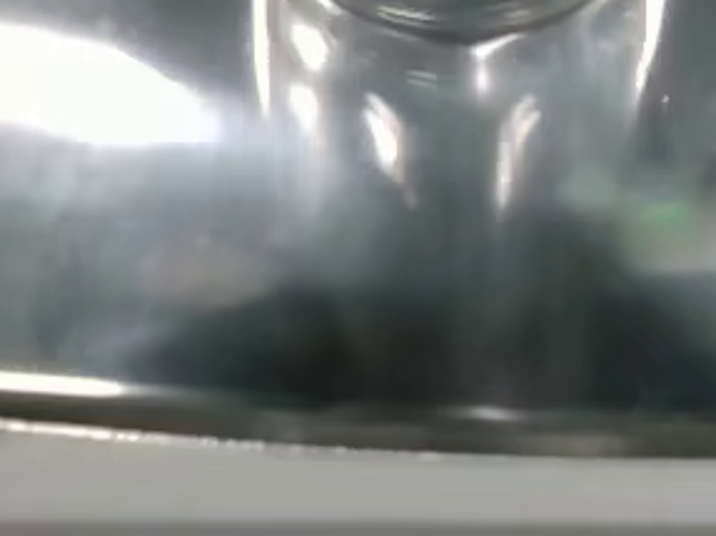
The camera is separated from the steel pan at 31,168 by 6 inches.
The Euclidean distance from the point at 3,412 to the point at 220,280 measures 1 inch.
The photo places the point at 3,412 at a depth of 6 inches.
